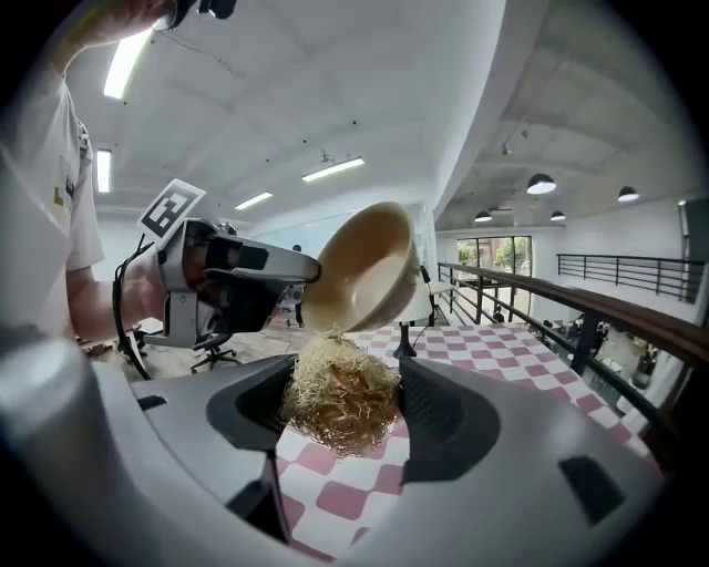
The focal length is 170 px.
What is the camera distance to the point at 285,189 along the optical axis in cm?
430.2

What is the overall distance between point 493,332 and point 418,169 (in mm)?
3821

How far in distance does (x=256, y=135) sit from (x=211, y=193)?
9.110ft

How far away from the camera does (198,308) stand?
0.118 meters

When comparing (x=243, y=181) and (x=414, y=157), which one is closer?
(x=414, y=157)

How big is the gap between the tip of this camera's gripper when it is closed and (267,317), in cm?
10.6

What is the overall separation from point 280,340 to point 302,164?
3.796 m

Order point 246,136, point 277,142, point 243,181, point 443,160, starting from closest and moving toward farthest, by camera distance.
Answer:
point 443,160, point 246,136, point 277,142, point 243,181

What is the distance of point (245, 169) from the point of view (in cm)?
325.2

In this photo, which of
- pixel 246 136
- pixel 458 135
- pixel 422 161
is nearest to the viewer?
pixel 458 135

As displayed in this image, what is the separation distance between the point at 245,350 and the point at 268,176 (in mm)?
4018

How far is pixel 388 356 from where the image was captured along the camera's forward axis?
66.2 centimetres

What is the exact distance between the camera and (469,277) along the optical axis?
18.190 ft

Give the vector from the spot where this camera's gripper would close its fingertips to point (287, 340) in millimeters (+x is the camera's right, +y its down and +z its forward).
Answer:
(-1073, 1005, 2571)

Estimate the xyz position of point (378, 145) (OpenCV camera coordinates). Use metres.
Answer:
(0.562, -2.716, 2.883)

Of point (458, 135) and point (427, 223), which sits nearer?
point (458, 135)

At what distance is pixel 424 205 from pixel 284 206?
381.4 cm

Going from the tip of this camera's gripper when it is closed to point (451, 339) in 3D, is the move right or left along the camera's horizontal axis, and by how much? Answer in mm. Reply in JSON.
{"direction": "right", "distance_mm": 484}

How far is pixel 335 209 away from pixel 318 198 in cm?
59.5

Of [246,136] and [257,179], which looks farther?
[257,179]

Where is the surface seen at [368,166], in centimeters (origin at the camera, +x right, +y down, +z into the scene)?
(41.7, -265.8, 354.6)

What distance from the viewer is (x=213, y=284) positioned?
5.17 inches

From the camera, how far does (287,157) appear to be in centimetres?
311.6

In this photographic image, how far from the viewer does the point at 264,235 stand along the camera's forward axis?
4.924 m

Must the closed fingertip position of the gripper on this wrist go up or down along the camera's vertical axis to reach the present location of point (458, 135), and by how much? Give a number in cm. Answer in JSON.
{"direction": "up", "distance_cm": 146.0}

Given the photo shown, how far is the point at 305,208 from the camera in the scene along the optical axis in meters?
4.328

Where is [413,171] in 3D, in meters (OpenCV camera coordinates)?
(1.418, -2.424, 3.279)
